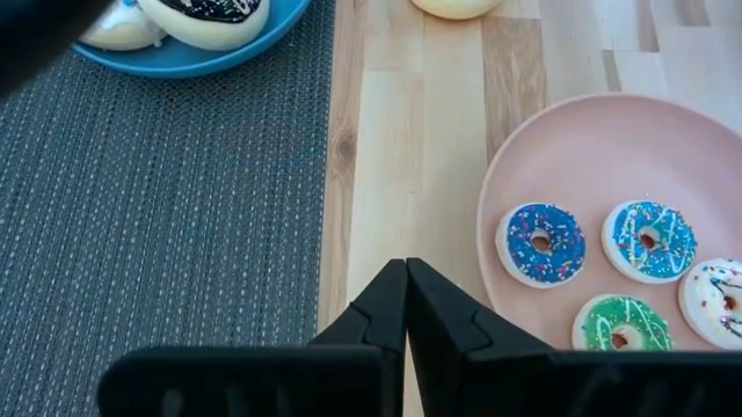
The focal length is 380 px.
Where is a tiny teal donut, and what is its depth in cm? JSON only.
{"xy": [650, 243], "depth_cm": 21.7}
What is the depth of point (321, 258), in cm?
22.8
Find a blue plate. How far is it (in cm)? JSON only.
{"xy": [206, 61], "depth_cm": 23.1}
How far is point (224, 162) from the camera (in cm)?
24.7
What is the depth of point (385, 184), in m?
0.243
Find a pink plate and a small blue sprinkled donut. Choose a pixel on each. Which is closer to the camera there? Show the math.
Pink plate: at (609, 150), depth ~ 24.5 cm
Small blue sprinkled donut: at (545, 264), depth ~ 20.7 cm
Depths: 20.7 < 24.5
Closer: small blue sprinkled donut
